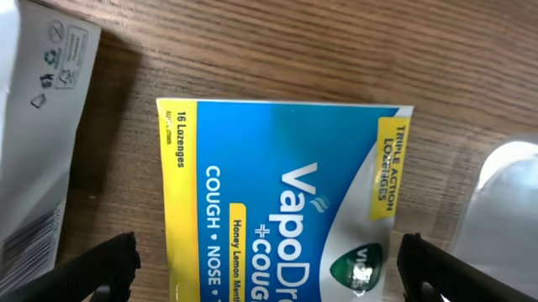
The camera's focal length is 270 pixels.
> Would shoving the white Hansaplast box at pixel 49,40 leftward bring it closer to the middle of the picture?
no
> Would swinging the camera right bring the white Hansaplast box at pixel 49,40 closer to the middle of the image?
no
